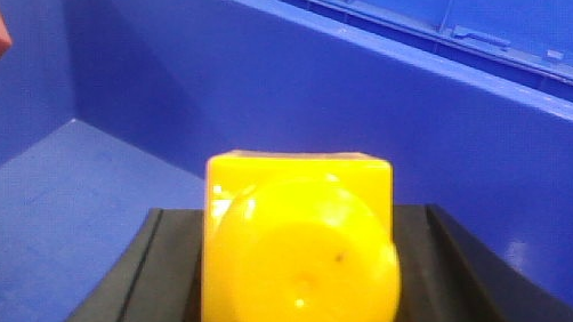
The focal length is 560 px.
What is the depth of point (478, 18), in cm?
37.1
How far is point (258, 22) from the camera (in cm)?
37.6
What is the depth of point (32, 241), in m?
0.40
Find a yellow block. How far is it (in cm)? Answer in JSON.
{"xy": [303, 283], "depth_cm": 7.8}
